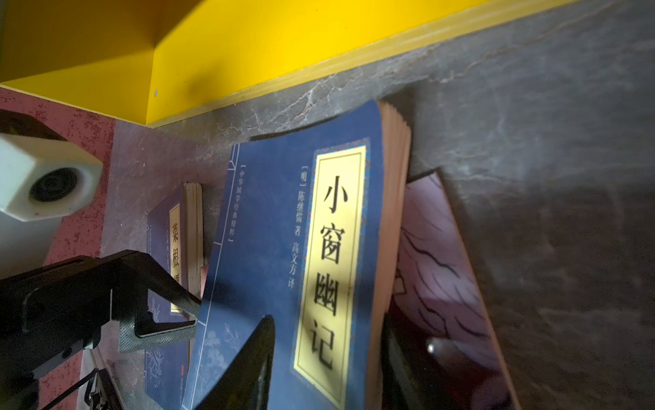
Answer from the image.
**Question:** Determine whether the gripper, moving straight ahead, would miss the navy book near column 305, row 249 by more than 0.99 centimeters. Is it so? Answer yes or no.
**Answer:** Yes

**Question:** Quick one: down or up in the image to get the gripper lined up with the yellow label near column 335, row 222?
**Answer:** Up

